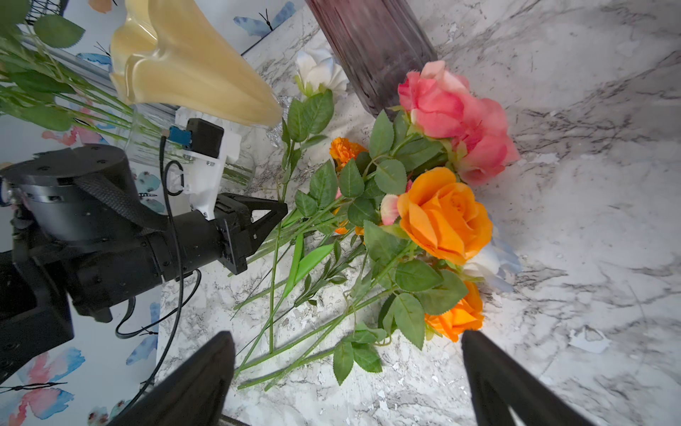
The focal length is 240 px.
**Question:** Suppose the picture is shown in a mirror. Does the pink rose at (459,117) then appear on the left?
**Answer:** yes

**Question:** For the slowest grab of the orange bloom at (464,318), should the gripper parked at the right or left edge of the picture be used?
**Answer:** left

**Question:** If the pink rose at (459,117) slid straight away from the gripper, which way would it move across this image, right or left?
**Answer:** right

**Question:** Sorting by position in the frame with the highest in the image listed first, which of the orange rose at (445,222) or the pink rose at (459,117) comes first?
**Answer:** the pink rose

